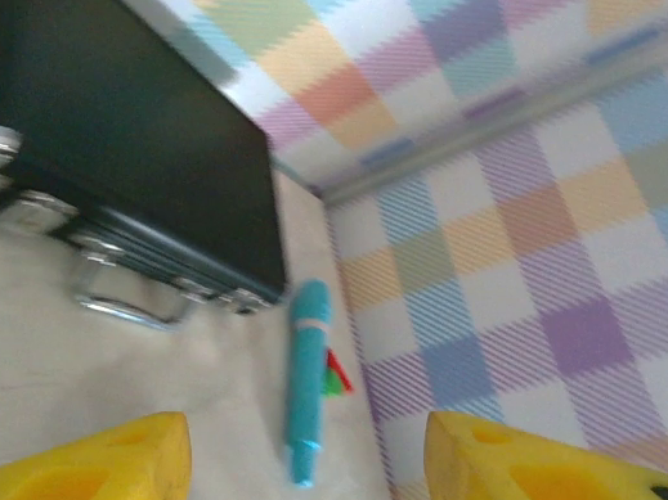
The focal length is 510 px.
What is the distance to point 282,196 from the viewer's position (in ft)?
2.319

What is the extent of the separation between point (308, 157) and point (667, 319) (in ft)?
1.727

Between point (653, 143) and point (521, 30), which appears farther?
point (653, 143)

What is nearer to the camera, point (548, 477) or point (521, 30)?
point (548, 477)

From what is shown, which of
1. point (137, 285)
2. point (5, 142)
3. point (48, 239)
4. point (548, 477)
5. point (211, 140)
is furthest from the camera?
point (211, 140)

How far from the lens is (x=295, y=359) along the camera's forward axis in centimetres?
55.3

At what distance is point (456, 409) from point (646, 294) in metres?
0.290

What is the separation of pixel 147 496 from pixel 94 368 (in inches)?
11.57

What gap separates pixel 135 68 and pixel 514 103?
0.583 m

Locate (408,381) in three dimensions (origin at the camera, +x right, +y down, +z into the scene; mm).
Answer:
(111, 197, 768)

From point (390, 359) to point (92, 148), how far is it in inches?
23.16

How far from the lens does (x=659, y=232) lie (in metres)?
0.677

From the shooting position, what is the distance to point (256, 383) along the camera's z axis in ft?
1.608

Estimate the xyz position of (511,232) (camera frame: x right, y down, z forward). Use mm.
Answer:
(260, -27, 758)

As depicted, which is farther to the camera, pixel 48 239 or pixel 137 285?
pixel 137 285

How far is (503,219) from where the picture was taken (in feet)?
2.516

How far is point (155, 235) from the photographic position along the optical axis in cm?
34.0

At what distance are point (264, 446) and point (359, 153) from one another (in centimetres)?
49.5

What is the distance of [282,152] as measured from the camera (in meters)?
0.750

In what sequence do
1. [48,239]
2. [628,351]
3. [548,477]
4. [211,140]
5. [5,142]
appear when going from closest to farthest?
[548,477], [5,142], [48,239], [211,140], [628,351]

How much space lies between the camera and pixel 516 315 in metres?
0.729

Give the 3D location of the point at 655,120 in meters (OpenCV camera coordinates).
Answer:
(0.437, -0.177, 0.709)

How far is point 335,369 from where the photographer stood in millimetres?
585
